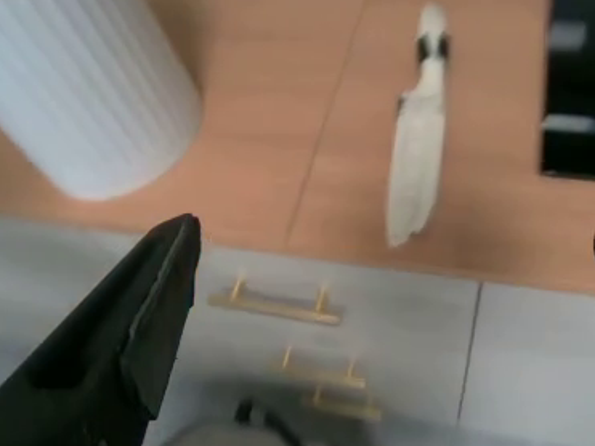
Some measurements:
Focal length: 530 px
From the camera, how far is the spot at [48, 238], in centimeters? The spot at [48, 238] sits about 59.9 cm away.
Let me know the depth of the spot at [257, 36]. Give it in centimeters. The camera is 58.5 cm from the spot at [257, 36].
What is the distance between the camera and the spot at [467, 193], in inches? Around 16.7 in.
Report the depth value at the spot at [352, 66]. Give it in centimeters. It's roughly 53.0 cm from the lens.
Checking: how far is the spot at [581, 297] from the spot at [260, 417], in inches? Just about 32.7 in.
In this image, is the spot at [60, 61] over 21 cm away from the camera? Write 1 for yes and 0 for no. 1
